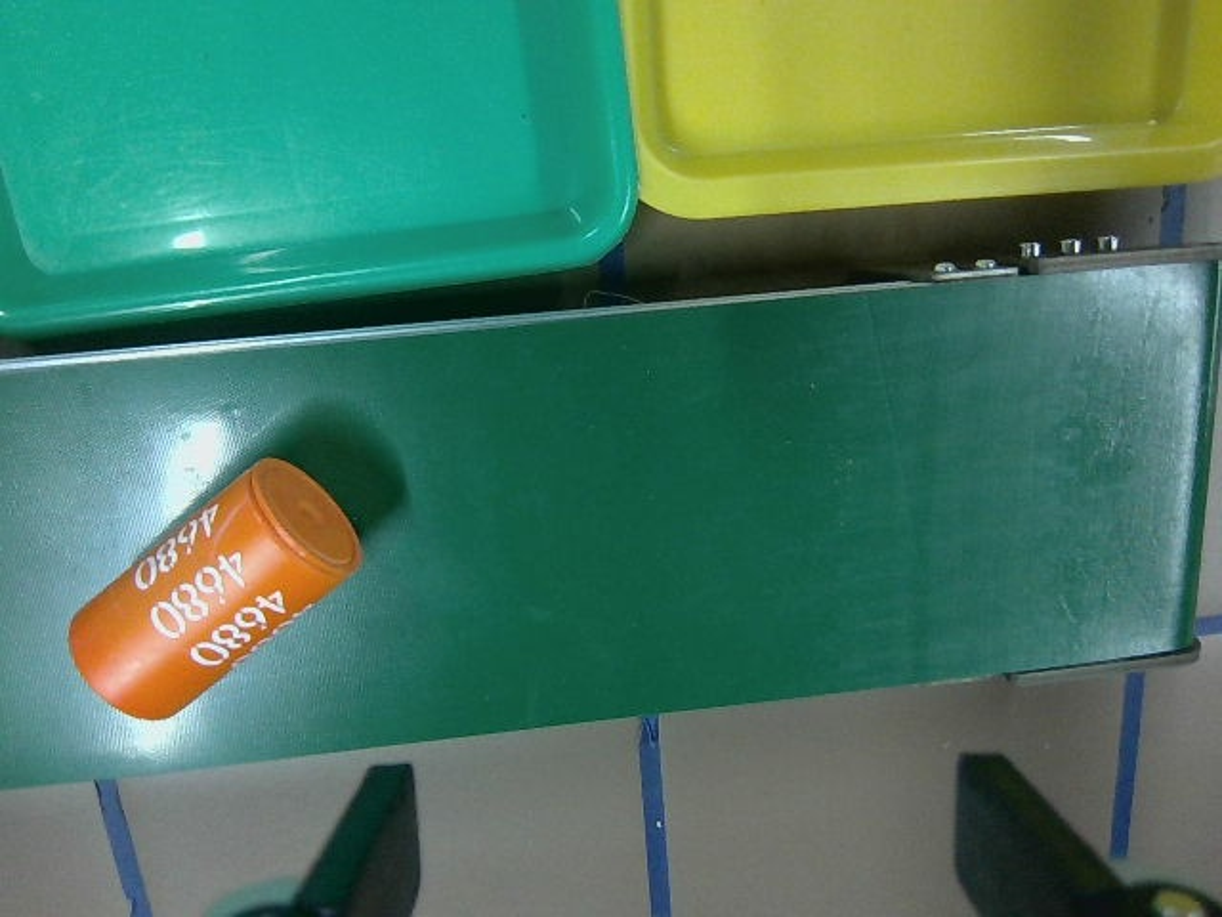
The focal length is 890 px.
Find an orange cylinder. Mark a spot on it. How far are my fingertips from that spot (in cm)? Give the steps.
Where the fingertips would meet: at (680, 778), depth ≈ 16.0 cm
Orange cylinder: at (270, 545), depth ≈ 26.1 cm
Ahead = object depth - fingertip depth = 26.1 - 16.0 = 10.1 cm
Right of the fingertips ≈ -11.3 cm
Down from the fingertips ≈ -3.2 cm
Distance = sqrt(ahead^2 + right^2 + down^2) = sqrt(10.1^2 + (-11.3)^2 + (-3.2)^2) = 15.5 cm
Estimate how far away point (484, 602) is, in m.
0.313
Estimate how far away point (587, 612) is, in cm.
31.7
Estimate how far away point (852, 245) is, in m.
0.360
